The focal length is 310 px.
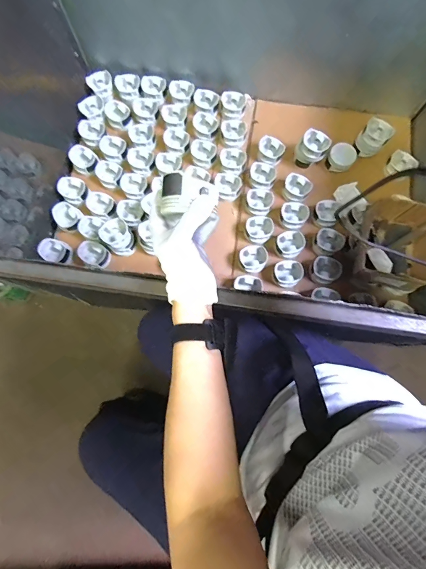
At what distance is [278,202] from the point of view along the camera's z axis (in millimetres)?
929

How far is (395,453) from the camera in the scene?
233 millimetres

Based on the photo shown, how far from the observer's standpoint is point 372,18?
0.77 meters

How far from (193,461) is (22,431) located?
39.41 inches

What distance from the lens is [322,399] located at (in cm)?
38.6

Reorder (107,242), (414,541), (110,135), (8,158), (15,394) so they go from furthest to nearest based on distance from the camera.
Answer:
(8,158) > (15,394) > (110,135) > (107,242) > (414,541)

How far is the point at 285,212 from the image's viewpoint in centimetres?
89.1

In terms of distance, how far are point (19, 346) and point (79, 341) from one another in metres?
0.20

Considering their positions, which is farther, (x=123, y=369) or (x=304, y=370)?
(x=123, y=369)

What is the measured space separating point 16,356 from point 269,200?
1.00m

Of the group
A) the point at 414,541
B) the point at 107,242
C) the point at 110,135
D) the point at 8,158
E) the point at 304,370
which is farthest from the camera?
the point at 8,158

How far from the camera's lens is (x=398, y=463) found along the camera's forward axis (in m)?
0.22

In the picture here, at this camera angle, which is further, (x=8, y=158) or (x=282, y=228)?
(x=8, y=158)

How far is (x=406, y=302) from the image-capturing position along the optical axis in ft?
2.75

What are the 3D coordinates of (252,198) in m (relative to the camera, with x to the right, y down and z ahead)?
(0.117, -0.254, 0.916)

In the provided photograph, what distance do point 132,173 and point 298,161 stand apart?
1.617 feet

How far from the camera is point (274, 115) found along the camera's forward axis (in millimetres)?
1002

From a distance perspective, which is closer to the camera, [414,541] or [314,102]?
[414,541]

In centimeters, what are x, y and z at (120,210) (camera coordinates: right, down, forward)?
(-26.5, -21.3, 89.6)

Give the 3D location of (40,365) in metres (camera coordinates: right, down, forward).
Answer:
(-0.619, 0.292, 1.117)

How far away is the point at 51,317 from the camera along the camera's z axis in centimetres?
117.2

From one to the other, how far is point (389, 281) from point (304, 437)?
0.59 metres

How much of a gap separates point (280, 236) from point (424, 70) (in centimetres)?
58.8
